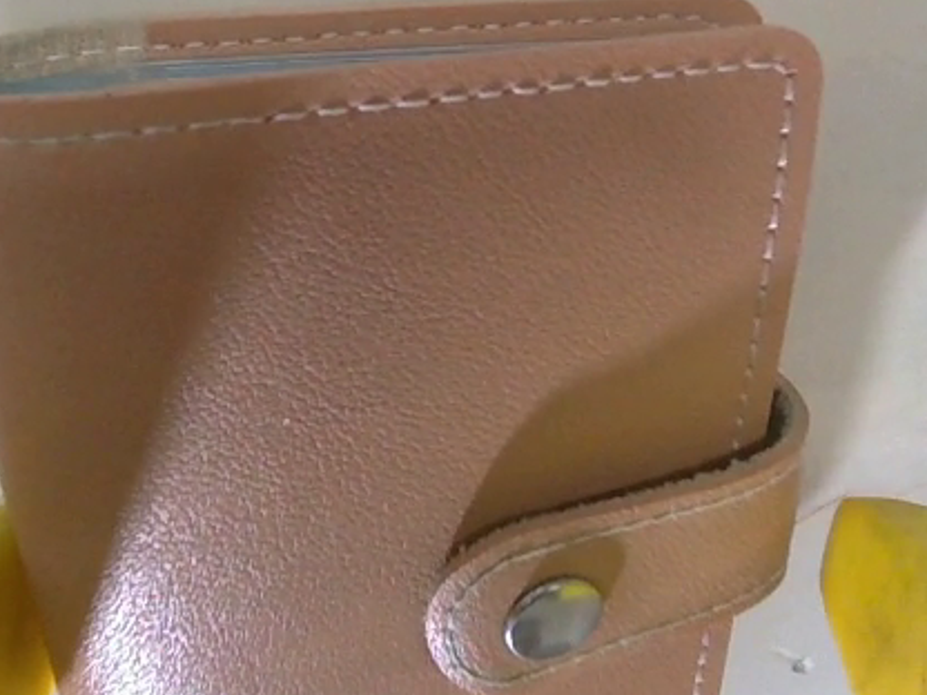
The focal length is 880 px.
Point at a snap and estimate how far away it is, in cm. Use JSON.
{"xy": [553, 615], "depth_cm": 8.4}
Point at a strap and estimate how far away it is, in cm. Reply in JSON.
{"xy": [700, 524], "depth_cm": 8.7}
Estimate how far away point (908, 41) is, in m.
0.093
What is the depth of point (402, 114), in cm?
6.5
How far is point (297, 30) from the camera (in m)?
0.082
